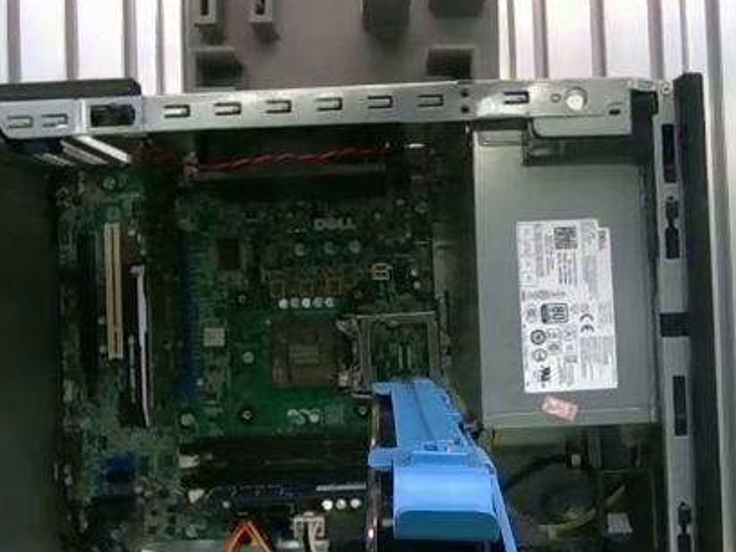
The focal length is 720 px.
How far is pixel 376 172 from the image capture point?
1.069 feet

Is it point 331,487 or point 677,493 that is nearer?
point 677,493

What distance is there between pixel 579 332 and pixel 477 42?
0.797 feet

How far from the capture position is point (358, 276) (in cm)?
46.3

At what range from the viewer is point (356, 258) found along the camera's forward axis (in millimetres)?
464

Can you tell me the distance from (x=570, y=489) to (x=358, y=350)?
0.552ft

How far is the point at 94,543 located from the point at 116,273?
16.2 cm

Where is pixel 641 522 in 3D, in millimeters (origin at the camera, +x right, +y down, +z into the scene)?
(125, 113, 323)

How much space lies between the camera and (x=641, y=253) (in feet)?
1.057

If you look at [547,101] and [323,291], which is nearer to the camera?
[547,101]

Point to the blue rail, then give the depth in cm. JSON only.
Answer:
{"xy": [442, 527], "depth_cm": 12.2}

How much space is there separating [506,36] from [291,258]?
0.693 ft

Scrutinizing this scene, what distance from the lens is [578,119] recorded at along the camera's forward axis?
312 millimetres

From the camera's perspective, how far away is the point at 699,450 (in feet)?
1.012

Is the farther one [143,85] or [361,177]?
[143,85]

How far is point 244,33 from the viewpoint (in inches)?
18.83

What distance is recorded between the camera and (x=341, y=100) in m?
0.310

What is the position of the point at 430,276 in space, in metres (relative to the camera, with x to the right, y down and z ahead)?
(0.040, 0.001, 0.462)

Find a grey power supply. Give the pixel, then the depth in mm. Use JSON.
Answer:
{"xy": [563, 307], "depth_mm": 323}
